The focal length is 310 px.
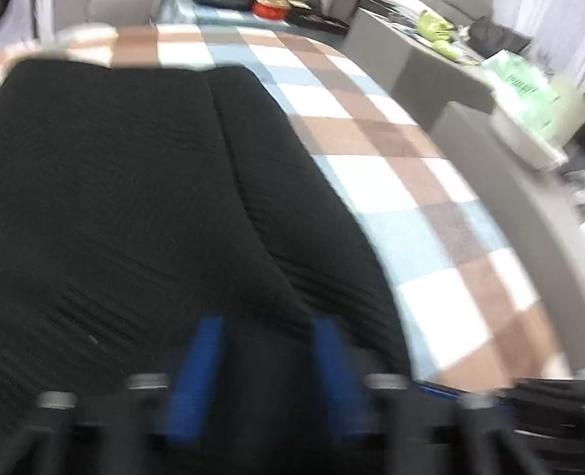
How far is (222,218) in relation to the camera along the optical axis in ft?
0.67

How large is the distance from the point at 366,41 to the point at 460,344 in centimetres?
105.0

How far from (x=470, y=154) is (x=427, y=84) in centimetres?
55.3

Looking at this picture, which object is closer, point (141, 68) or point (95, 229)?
point (95, 229)

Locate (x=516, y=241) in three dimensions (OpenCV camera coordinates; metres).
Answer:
(0.305, 0.003, 0.348)

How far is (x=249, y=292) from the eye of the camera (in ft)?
0.57

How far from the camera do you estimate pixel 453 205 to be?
0.33m

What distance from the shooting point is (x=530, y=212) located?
1.070 feet

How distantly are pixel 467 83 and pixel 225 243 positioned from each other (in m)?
1.05

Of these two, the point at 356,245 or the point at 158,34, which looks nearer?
the point at 356,245

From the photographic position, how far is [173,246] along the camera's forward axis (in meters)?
0.18

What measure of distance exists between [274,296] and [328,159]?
0.18 meters

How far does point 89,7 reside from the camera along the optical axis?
114.4 centimetres

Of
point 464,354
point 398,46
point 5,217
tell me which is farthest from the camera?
point 398,46

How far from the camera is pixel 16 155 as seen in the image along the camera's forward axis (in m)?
0.19

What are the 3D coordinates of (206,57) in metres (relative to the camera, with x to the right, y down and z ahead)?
(-0.125, -0.278, 0.414)

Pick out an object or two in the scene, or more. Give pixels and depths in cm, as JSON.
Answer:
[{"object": "red bowl", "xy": [272, 6], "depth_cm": 98.6}, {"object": "black knit garment", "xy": [114, 227], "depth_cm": 18.0}]

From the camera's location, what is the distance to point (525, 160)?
0.38m
